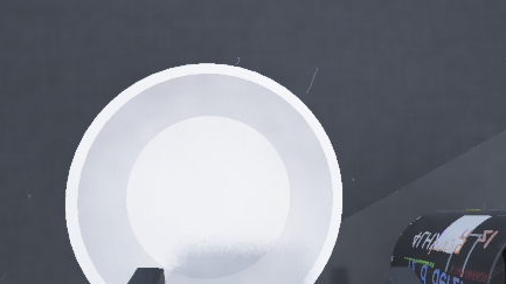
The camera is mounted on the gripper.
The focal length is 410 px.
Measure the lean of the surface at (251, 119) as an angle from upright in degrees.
16 degrees.

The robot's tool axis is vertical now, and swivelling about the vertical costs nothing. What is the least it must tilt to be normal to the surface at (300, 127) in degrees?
77 degrees.

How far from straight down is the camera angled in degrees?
9 degrees.

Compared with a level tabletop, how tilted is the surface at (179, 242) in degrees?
0 degrees.

